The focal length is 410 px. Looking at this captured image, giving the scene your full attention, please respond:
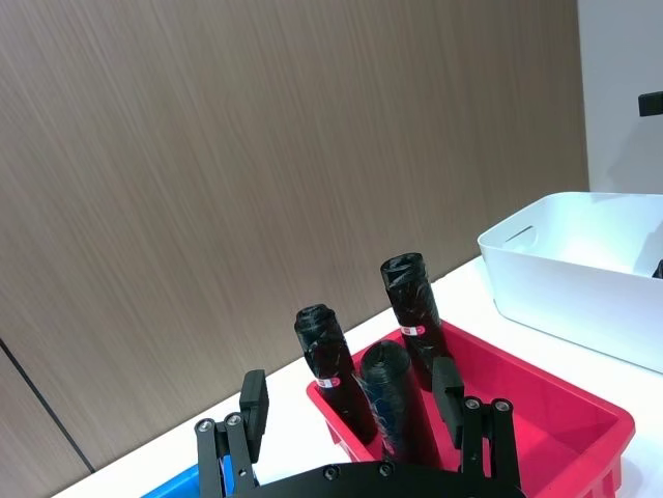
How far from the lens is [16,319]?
450 mm

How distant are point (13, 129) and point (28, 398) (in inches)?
11.95

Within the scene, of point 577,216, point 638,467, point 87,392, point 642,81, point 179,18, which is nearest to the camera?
point 638,467

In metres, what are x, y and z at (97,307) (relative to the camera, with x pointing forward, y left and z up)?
(0.485, 0.282, -0.076)

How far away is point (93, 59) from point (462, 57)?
0.523 metres

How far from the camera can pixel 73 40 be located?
1.399 feet

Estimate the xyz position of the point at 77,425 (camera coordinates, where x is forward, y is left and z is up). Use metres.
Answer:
(0.498, 0.316, -0.224)

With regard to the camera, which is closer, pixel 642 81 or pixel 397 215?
pixel 397 215

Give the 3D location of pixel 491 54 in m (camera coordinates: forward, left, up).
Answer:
(0.676, -0.264, 0.316)

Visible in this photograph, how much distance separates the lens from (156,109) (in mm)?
473

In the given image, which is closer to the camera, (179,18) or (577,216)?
(179,18)

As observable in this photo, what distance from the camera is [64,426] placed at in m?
0.492

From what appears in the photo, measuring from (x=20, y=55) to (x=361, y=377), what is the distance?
458mm

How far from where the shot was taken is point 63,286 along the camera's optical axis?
0.465 m

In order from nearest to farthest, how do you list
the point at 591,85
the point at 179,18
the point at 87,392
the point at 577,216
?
1. the point at 179,18
2. the point at 87,392
3. the point at 577,216
4. the point at 591,85

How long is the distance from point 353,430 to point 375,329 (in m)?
0.228

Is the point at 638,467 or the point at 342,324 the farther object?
the point at 342,324

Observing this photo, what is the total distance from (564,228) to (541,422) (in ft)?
1.129

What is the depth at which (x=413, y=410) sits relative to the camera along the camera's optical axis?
28.9 cm

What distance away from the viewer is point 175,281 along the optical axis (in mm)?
519

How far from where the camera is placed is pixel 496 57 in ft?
2.240

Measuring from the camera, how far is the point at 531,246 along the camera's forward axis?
0.600 m

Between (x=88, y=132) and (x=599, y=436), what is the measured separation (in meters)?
0.566
